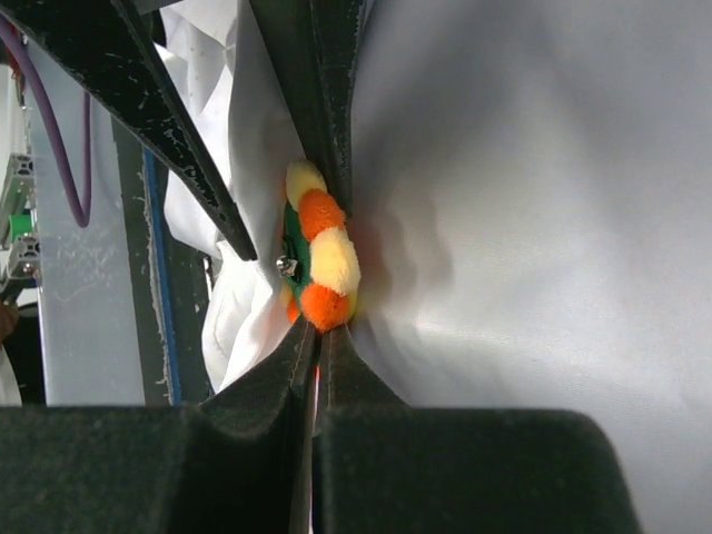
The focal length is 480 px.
### farther from camera: the spot at pixel column 154, row 217 or the spot at pixel column 587, row 228? Reply in plain English.
The more distant is the spot at pixel column 154, row 217.

### Can you tell how far the spot at pixel column 586, row 237 is from the camera, in cm? Reply in plain English.
Somewhere near 10.9cm.

### Estimate the camera's range to the spot at pixel column 116, row 191. [cm] Reply in plain English.
Close to 36.3cm.

### Estimate how far from the lens the spot at pixel column 369, row 397 is. [cm] Reply in plain English.
8.3cm.

### How far does the spot at pixel column 22, row 324 lie from the point of view of this shot, in cm? Reply in plain English.
The camera is 89.8cm from the spot at pixel column 22, row 324.

### How far back from the lens is the spot at pixel column 260, row 190, in cm? Reply in plain English.
15.6cm or so.

### Determine the distance from the spot at pixel column 260, row 190 to the spot at pixel column 369, row 397. [cm] Reply in plain English.
About 9.3cm.

